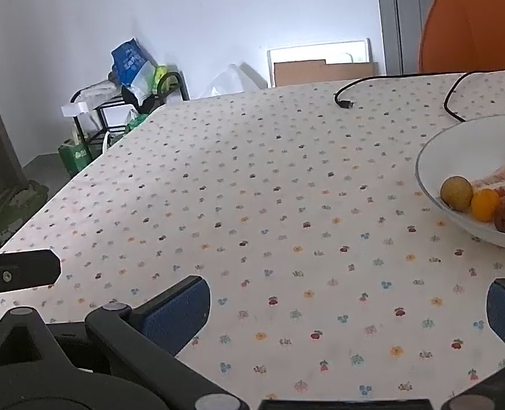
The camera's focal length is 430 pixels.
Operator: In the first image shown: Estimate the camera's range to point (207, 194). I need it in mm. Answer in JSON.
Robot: {"estimate_mm": 467}
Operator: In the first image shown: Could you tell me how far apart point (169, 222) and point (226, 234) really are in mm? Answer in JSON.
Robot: {"estimate_mm": 74}
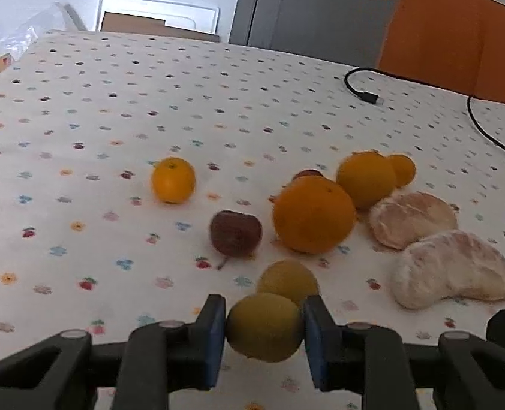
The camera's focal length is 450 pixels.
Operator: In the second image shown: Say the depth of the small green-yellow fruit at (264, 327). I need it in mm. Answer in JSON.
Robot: {"estimate_mm": 135}
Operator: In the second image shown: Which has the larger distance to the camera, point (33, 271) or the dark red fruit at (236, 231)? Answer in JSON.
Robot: {"estimate": "dark red fruit at (236, 231)"}
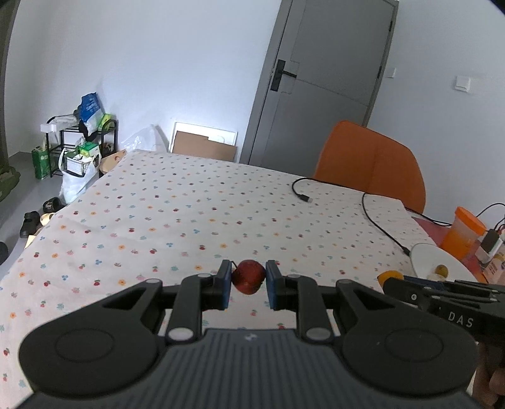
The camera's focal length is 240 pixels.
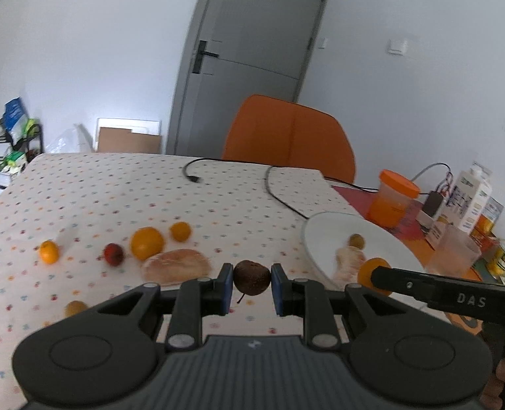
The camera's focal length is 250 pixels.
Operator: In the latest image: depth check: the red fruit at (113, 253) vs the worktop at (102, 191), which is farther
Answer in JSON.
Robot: {"estimate": "worktop"}
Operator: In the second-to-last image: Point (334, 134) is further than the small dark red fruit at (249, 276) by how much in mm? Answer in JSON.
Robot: {"estimate_mm": 546}
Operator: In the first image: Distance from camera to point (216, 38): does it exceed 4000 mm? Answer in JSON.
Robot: {"estimate": false}
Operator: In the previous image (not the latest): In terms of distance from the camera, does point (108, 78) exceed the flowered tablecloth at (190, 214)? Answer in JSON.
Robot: {"estimate": true}
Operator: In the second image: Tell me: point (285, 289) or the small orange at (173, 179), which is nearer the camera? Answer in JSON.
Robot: {"estimate": "point (285, 289)"}
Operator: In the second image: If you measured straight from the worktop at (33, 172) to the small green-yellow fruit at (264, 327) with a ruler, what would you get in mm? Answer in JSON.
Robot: {"estimate_mm": 182}
